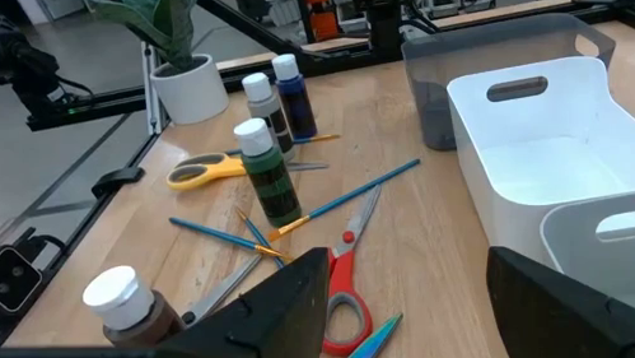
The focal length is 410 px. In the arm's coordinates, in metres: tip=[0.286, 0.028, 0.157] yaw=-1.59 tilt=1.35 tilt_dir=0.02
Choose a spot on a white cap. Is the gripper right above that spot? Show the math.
White cap: pixel (117, 296)
Spot straight below the gripper: below the picture
Offset right in the picture ≈ -0.147 m
Offset up in the picture ≈ 0.061 m
Picture right, in the arm's axes = (cos(yaw), sin(yaw)) = (cos(-1.59), sin(-1.59)) = (-0.019, -1.000)
Picture up, in the arm's axes = (-sin(yaw), cos(yaw)) = (1.000, -0.019)
Move = offset right × picture right + offset up × picture up = -0.147 × (-0.019, -1.000) + 0.061 × (1.000, -0.019) = (0.064, 0.146) m
Goal = tip + move = (0.286, 0.028) + (0.064, 0.146) = (0.350, 0.174) m
Distance to move = √(0.064² + 0.146²) = 0.159 m
Lined up (within 0.02 m)? 0.159 ≥ 0.02, so no
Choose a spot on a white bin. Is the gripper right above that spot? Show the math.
White bin: pixel (556, 149)
Spot straight below the gripper: below the picture
Offset right in the picture ≈ 0.153 m
Offset up in the picture ≈ 0.272 m
Picture right, in the arm's axes = (cos(yaw), sin(yaw)) = (cos(-1.59), sin(-1.59)) = (-0.019, -1.000)
Picture up, in the arm's axes = (-sin(yaw), cos(yaw)) = (1.000, -0.019)
Move = offset right × picture right + offset up × picture up = 0.153 × (-0.019, -1.000) + 0.272 × (1.000, -0.019) = (0.269, -0.158) m
Goal = tip + move = (0.286, 0.028) + (0.269, -0.158) = (0.555, -0.130) m
Distance to move = √(0.269² + (-0.158)²) = 0.312 m
Lined up (within 0.02 m)? 0.312 ≥ 0.02, so no
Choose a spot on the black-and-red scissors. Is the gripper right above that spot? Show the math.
Black-and-red scissors: pixel (344, 296)
Spot straight below the gripper: below the picture
Offset right in the picture ≈ -0.053 m
Offset up in the picture ≈ 0.125 m
Picture right, in the arm's axes = (cos(yaw), sin(yaw)) = (cos(-1.59), sin(-1.59)) = (-0.019, -1.000)
Picture up, in the arm's axes = (-sin(yaw), cos(yaw)) = (1.000, -0.019)
Move = offset right × picture right + offset up × picture up = -0.053 × (-0.019, -1.000) + 0.125 × (1.000, -0.019) = (0.126, 0.051) m
Goal = tip + move = (0.286, 0.028) + (0.126, 0.051) = (0.412, 0.079) m
Distance to move = √(0.126² + 0.051²) = 0.136 m
Lined up (within 0.02 m)? 0.136 ≥ 0.02, so no
